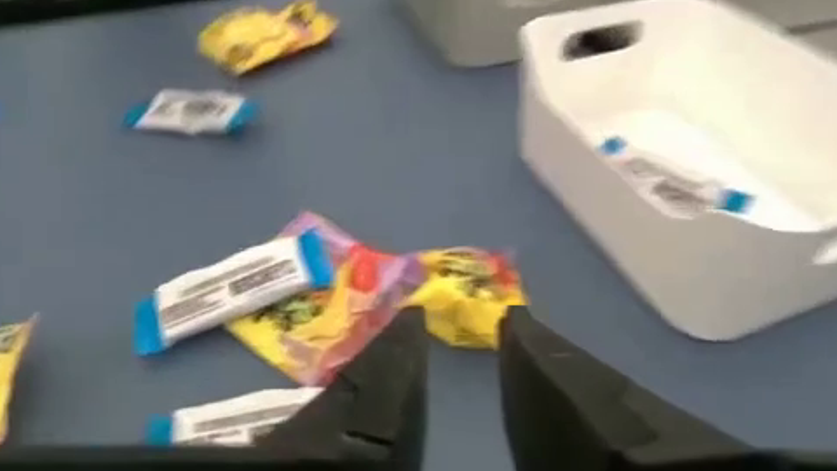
Operator: Suppose a fan blew on the white bin @ (771, 122) from the side that faces the centre of the picture. Which way would it get pushed, right or left?
Robot: Right.
Operator: Which direction, right or left, would a camera pan that heads toward the white bin @ (771, 122)?
Robot: Right.
